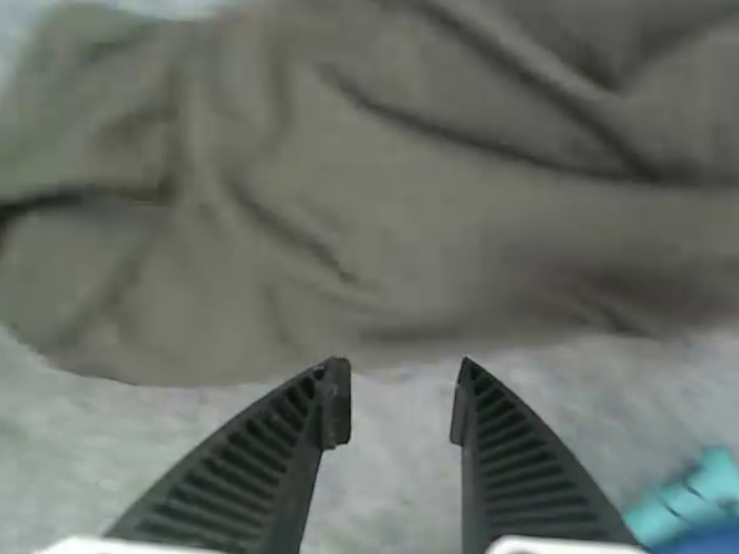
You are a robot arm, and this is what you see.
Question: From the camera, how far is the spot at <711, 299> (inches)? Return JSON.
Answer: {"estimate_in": 10.3}

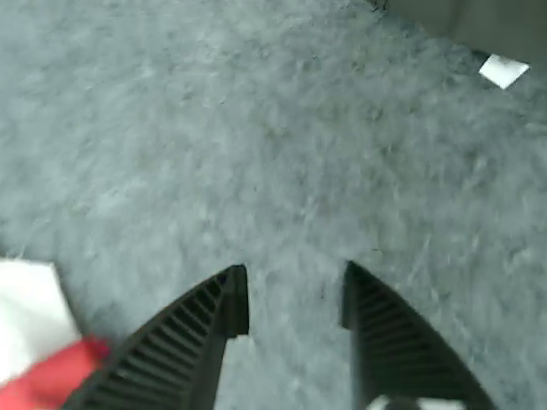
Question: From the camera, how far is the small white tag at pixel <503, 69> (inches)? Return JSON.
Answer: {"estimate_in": 8.7}

